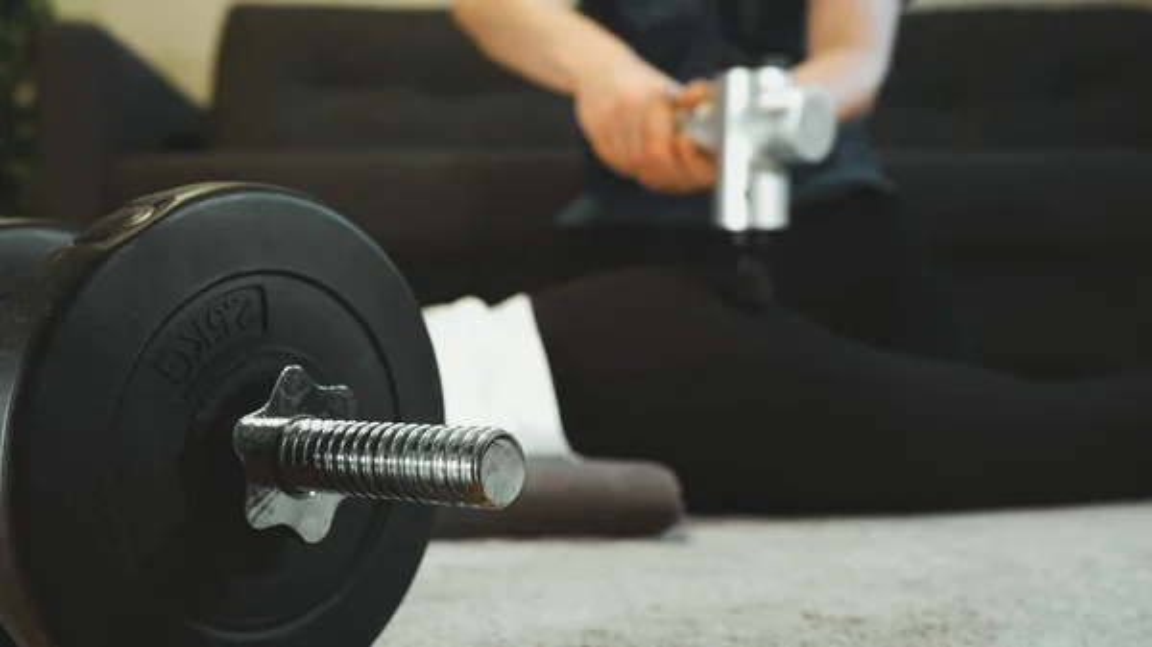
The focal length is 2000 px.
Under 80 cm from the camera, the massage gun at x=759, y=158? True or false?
false
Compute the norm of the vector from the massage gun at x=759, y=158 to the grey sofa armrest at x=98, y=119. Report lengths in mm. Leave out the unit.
1271
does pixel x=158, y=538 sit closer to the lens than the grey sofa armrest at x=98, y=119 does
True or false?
true
